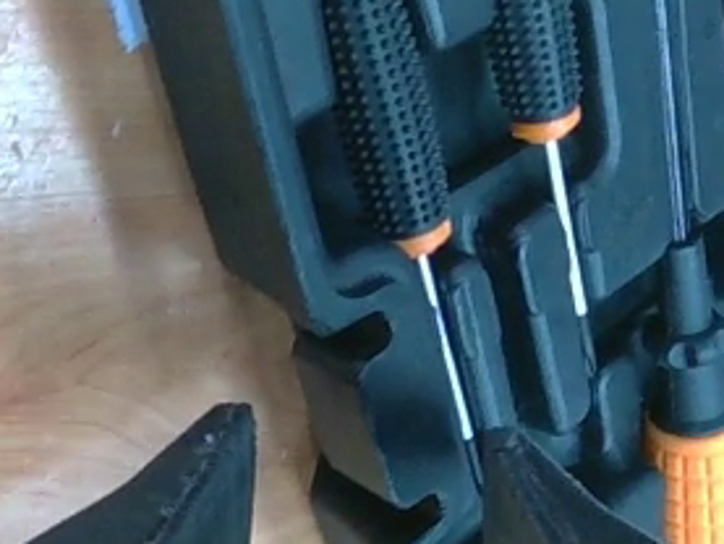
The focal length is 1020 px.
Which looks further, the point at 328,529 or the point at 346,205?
the point at 328,529

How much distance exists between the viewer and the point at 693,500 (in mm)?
210

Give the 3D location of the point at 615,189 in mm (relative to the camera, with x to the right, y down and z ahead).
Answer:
(43, -14, 175)

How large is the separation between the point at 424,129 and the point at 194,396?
0.182 ft

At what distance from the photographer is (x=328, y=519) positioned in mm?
170

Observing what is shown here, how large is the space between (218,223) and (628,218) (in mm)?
76

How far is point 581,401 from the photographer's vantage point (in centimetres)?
18.3

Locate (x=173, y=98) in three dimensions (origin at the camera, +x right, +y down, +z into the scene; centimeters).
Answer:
(-2.5, -2.3, 13.8)

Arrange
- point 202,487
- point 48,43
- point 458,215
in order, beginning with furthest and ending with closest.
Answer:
1. point 458,215
2. point 48,43
3. point 202,487

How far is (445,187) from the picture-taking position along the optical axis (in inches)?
5.89

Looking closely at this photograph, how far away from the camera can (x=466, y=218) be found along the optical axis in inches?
6.42

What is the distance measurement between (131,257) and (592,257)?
78 millimetres

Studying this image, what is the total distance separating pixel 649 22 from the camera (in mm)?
170

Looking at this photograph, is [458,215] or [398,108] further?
[458,215]

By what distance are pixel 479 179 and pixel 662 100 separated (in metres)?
0.04

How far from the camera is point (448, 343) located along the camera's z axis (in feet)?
0.52

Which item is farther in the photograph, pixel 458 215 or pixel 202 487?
pixel 458 215

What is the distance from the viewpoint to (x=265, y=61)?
12.0cm

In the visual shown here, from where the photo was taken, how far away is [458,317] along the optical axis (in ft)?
0.52

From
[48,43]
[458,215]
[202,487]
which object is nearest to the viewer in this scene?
[202,487]

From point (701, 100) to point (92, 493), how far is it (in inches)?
4.90

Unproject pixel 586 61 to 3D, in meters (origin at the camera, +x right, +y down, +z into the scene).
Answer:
(0.037, -0.034, 0.167)

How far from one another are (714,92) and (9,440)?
0.440ft
